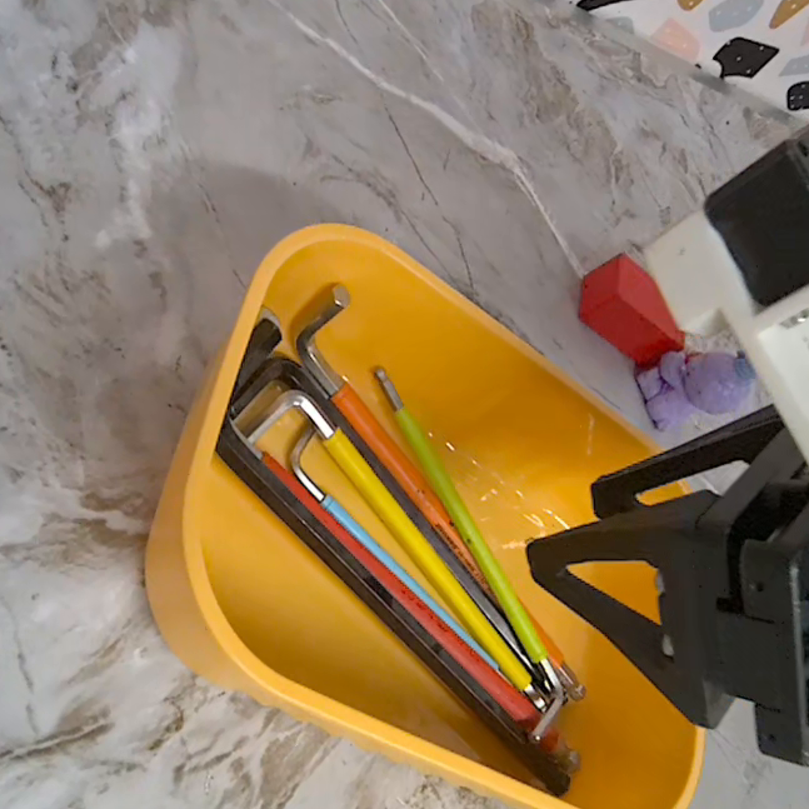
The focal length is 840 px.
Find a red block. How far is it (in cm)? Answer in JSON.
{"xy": [625, 314], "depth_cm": 45.5}
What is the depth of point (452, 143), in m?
0.439
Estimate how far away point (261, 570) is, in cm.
32.0
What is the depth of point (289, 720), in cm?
32.0
